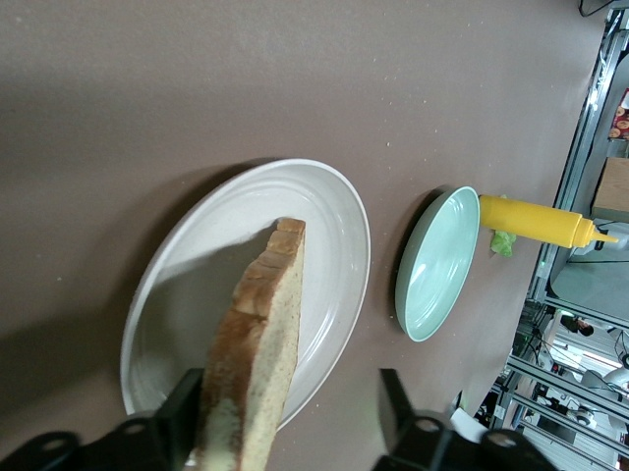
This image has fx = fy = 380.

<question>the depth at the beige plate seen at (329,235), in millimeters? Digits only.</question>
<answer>296</answer>
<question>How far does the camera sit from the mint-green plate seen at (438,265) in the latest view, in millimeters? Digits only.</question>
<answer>512</answer>
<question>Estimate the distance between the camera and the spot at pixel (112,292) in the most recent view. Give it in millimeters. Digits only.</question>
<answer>184</answer>
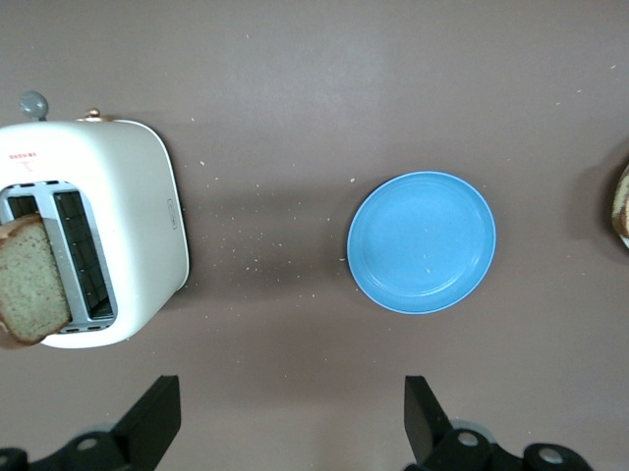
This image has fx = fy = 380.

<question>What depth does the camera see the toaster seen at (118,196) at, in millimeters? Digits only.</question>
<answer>353</answer>
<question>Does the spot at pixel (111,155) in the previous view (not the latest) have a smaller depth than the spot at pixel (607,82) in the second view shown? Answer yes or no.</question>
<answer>yes</answer>
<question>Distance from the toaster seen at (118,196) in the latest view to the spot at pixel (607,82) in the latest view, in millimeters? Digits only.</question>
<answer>588</answer>
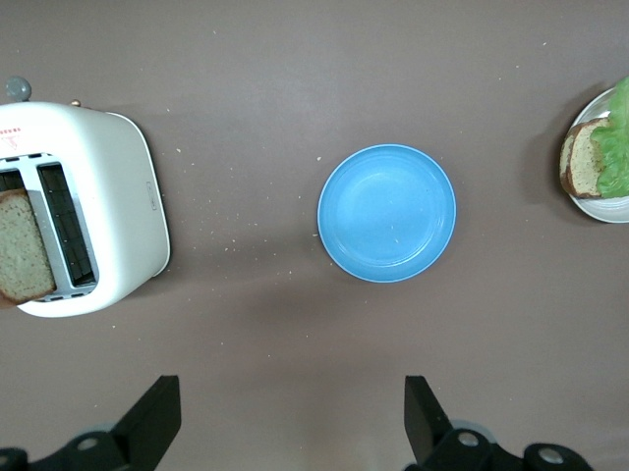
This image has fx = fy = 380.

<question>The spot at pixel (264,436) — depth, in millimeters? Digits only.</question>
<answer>631</answer>
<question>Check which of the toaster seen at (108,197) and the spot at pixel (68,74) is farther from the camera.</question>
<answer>spot at pixel (68,74)</answer>
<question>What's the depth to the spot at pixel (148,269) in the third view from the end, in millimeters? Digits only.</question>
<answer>177</answer>
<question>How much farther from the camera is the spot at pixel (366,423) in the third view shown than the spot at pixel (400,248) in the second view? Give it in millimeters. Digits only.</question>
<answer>112</answer>
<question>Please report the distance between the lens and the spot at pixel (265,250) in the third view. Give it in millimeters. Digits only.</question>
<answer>567</answer>
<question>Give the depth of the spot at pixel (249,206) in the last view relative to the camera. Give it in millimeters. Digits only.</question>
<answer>552</answer>
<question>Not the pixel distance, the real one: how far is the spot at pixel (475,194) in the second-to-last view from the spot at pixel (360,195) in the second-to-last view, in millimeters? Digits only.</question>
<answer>148</answer>
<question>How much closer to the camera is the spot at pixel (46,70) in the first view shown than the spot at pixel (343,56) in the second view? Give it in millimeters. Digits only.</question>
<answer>321</answer>
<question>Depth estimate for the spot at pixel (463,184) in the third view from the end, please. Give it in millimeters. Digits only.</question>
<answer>523</answer>
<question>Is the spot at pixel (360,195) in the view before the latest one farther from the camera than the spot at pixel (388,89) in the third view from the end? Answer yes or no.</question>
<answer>yes</answer>
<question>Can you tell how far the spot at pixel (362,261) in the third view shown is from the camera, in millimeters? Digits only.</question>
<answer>565</answer>
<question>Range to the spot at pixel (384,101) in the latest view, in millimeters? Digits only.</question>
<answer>532</answer>
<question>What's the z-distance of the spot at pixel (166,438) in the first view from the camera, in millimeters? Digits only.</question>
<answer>116</answer>
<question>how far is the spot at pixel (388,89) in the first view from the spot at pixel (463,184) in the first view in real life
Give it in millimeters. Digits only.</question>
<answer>253</answer>
